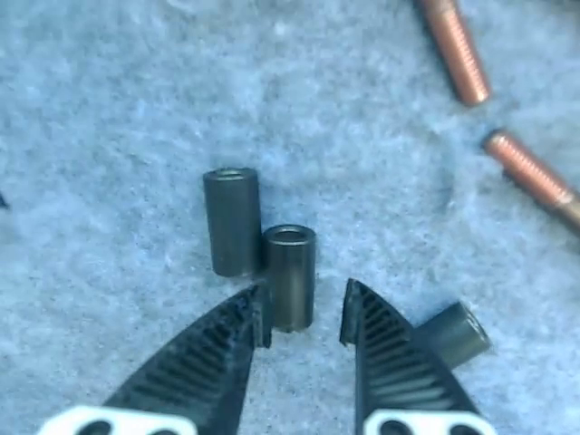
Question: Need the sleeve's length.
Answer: about 3.8 cm

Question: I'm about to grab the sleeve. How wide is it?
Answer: about 1.6 cm

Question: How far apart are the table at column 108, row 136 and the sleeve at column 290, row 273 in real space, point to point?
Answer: about 7.9 cm

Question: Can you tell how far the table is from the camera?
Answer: about 14.3 cm

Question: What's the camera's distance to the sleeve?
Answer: about 13.6 cm

